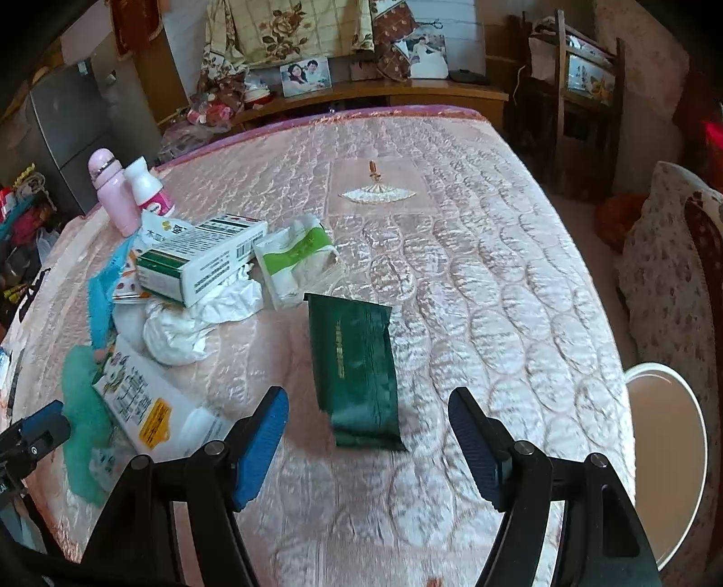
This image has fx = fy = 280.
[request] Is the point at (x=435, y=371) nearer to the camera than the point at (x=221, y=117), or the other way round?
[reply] Looks like the point at (x=435, y=371).
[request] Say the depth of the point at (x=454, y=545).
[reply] Maybe 0.093 metres.
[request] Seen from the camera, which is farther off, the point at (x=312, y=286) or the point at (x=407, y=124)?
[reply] I think the point at (x=407, y=124).
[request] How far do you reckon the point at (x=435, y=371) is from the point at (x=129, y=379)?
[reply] I get 0.182 metres.
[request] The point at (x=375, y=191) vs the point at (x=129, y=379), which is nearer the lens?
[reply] The point at (x=129, y=379) sits closer.
